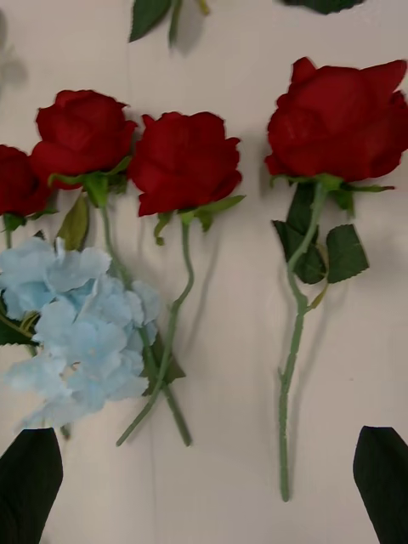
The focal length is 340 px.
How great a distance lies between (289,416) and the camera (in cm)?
26.0

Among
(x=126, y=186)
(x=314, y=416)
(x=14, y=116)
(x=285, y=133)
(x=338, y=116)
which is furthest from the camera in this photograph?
(x=14, y=116)

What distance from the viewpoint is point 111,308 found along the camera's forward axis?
10.65 inches

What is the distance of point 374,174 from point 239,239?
0.105 meters

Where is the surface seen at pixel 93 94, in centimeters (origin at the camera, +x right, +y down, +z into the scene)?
(-8.0, -13.4, 24.9)

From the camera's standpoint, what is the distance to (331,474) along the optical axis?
250 mm

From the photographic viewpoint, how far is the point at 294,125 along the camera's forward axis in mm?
187

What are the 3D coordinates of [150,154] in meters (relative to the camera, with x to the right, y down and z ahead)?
(-0.032, -0.077, 0.215)

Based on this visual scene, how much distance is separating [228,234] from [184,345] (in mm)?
105

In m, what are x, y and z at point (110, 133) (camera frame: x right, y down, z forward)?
(-0.067, -0.104, 0.248)

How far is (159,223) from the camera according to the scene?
0.262 meters

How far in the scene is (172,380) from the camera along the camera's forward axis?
0.987 ft

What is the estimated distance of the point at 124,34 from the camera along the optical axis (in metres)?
0.294

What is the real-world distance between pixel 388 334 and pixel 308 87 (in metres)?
0.165

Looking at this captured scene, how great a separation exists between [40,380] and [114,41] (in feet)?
0.976

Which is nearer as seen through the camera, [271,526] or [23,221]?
[271,526]

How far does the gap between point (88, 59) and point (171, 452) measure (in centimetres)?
37.9

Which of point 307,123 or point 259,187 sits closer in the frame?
point 307,123

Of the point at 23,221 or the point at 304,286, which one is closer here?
the point at 304,286

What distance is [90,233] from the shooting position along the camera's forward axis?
328mm

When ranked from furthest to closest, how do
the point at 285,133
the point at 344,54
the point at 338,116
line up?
1. the point at 344,54
2. the point at 285,133
3. the point at 338,116

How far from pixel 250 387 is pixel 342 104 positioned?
8.20 inches

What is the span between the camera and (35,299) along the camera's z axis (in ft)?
0.837
